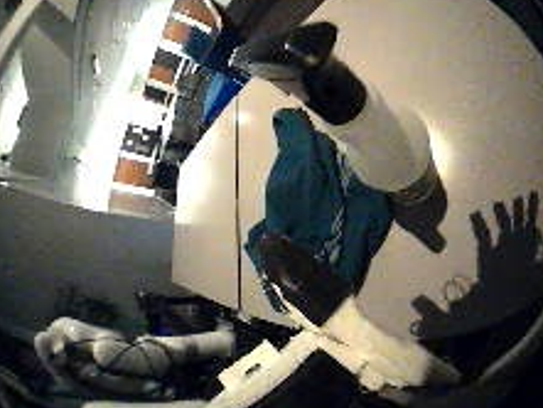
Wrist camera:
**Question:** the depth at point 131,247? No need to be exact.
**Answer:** 176 centimeters

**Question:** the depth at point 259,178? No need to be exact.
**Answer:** 52 centimeters

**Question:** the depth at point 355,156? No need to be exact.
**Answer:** 15 centimeters

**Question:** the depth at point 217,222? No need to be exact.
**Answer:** 68 centimeters

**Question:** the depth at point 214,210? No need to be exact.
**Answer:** 72 centimeters

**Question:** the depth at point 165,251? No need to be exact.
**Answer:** 203 centimeters

